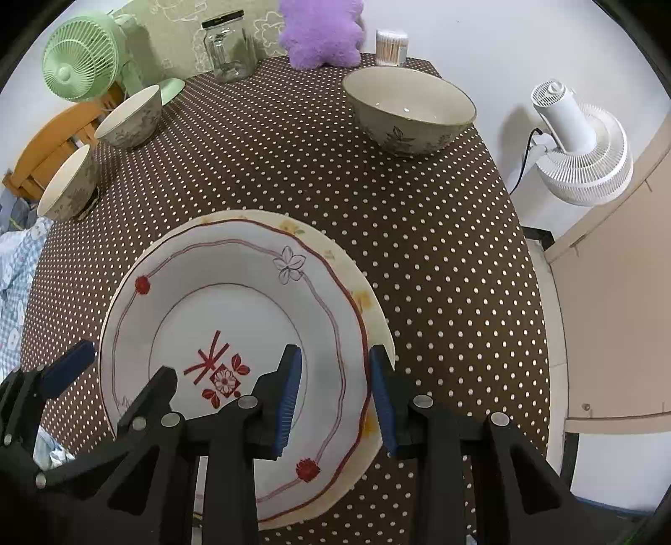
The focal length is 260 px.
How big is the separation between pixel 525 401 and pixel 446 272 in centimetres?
12.5

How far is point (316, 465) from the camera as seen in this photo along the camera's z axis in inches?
4.10

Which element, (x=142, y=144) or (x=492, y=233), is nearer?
(x=492, y=233)

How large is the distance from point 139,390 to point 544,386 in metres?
0.30

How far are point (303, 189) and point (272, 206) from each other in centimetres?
3.1

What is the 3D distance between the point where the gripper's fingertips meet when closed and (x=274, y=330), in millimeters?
40

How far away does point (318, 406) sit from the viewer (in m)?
0.12

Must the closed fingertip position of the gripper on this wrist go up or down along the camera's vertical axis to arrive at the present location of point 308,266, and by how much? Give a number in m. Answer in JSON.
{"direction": "up", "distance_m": 0.047}

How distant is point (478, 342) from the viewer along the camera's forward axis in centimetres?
16.5

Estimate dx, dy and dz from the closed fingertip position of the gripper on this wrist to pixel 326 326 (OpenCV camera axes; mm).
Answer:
(-4, -16, 0)

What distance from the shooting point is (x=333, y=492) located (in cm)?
9.6

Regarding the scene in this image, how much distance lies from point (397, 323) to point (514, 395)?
11.3cm

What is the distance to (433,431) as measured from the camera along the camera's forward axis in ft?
0.21

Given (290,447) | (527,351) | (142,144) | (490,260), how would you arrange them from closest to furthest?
(290,447) → (527,351) → (490,260) → (142,144)

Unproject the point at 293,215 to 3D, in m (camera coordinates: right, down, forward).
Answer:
(-0.033, -0.059, 0.206)

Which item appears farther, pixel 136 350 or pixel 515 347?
pixel 515 347

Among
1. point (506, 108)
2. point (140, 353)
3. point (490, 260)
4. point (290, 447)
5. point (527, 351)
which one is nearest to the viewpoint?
point (290, 447)

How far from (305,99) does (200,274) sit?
27.6cm

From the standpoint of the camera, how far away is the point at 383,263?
0.19 m

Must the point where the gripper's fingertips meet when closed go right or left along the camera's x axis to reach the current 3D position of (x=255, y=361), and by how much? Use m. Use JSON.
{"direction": "left", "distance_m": 0.046}

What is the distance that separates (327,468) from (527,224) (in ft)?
4.08

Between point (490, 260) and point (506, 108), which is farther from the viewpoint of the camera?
point (506, 108)

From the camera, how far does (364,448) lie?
105 millimetres

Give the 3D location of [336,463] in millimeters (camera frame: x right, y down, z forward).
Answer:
(2, 84, 103)

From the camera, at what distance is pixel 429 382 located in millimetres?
158

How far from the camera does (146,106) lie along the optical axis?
214 mm

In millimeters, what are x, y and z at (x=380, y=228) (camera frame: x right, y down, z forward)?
(37, -46, 199)
